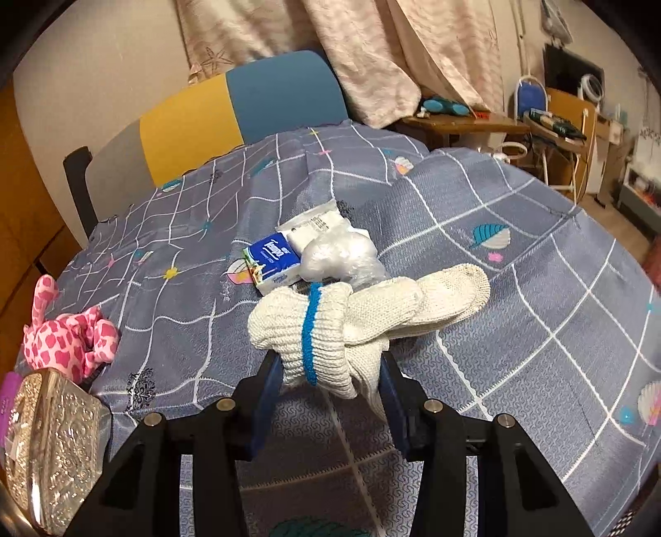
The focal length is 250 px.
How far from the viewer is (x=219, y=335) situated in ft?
0.801

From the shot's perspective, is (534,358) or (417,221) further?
(417,221)

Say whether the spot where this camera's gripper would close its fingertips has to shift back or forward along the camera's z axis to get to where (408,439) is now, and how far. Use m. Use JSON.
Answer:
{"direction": "back", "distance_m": 0.063}

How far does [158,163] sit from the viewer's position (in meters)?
0.696

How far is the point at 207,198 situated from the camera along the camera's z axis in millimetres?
558

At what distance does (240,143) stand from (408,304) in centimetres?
87.2

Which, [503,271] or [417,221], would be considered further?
[417,221]

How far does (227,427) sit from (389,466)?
0.125 meters

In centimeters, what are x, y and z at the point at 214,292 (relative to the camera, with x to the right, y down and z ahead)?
(-14.0, 0.4, 29.0)

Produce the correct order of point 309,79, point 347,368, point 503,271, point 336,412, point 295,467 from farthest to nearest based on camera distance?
1. point 309,79
2. point 503,271
3. point 336,412
4. point 295,467
5. point 347,368

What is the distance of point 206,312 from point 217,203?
0.360 m

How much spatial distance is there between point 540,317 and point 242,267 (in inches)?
13.24

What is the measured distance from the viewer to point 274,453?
0.156 meters

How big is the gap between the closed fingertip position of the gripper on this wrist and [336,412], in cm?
6.9

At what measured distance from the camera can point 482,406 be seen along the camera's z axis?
14.8cm

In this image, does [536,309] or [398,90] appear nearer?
[536,309]

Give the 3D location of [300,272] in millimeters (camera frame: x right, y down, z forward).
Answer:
(-25, -16, 238)

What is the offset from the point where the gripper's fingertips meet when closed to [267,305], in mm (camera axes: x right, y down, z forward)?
(-29, -29, -13)

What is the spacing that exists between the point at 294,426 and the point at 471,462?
12.9cm

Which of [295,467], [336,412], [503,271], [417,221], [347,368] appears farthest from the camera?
[417,221]

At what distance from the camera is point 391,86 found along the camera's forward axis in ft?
2.244

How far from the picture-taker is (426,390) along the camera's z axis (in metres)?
0.167

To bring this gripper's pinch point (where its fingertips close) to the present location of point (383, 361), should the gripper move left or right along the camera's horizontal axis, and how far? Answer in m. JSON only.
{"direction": "right", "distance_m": 0.023}

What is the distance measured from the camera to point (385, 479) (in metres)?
0.130

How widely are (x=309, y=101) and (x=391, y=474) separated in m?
0.957

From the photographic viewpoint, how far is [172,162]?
27.93 inches

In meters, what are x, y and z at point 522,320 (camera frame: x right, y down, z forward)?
(0.181, 0.029, 0.185)
